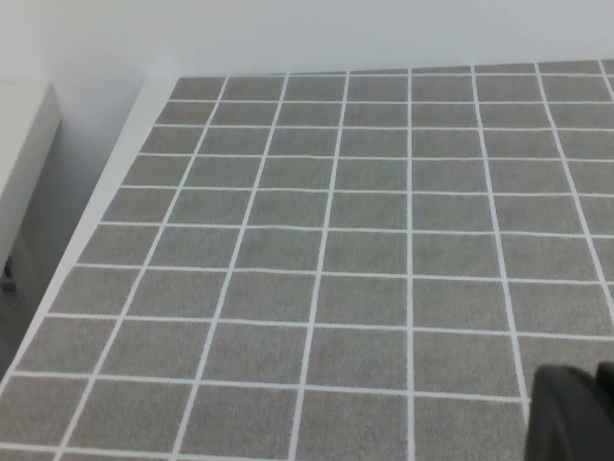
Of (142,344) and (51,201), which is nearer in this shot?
(142,344)

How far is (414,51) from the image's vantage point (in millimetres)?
564

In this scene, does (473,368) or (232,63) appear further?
(232,63)

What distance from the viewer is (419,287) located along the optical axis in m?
0.380

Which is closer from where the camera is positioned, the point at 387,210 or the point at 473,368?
the point at 473,368

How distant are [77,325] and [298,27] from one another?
30.0 cm

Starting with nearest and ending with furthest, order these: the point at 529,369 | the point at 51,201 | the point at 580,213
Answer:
the point at 529,369 < the point at 580,213 < the point at 51,201

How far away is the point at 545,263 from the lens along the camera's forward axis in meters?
0.392

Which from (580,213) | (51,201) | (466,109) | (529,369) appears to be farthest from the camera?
(51,201)

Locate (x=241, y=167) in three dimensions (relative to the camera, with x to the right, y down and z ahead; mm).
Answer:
(-44, -43, 480)

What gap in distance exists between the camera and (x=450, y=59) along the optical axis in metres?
0.568

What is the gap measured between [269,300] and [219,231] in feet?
0.227

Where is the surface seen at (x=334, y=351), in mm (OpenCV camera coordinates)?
(13, 59, 348)

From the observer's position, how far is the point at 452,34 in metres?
0.554

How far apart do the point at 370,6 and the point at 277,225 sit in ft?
0.693

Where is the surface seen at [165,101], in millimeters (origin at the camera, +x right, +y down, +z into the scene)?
(-110, -101, 557)

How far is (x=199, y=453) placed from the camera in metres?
0.306

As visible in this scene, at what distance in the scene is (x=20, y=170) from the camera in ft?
1.678

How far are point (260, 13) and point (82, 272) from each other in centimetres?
25.6

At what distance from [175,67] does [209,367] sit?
31.4cm

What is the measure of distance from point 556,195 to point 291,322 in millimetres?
189

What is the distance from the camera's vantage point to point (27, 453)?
1.016ft

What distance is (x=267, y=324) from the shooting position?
1.194 ft
